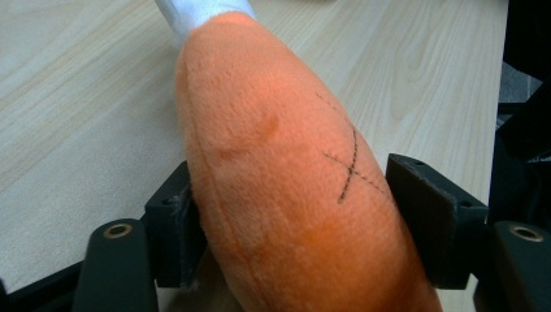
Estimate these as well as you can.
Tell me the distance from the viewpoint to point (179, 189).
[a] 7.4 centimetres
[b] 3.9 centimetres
[a] 7.4 centimetres
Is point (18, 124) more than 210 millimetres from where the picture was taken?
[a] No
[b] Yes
[a] No
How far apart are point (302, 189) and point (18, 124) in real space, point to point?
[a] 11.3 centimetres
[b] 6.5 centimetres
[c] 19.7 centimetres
[a] 11.3 centimetres
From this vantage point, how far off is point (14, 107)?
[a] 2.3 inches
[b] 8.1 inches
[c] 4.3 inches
[c] 4.3 inches
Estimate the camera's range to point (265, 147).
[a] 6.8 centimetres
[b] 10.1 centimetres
[a] 6.8 centimetres
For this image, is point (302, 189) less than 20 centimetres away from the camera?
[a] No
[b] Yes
[b] Yes
